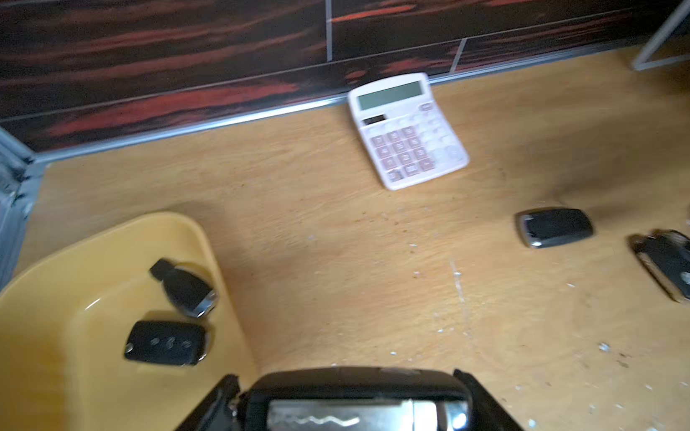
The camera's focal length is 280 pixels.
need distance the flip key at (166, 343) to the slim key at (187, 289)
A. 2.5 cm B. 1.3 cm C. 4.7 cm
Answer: C
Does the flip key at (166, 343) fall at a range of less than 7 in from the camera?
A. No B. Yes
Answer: A
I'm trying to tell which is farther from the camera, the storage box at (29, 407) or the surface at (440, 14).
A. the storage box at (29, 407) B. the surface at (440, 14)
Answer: B
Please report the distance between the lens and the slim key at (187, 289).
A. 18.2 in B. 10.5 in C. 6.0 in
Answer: B
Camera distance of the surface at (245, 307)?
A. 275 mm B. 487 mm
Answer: A
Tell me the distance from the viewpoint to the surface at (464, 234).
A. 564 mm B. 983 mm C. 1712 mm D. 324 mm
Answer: D
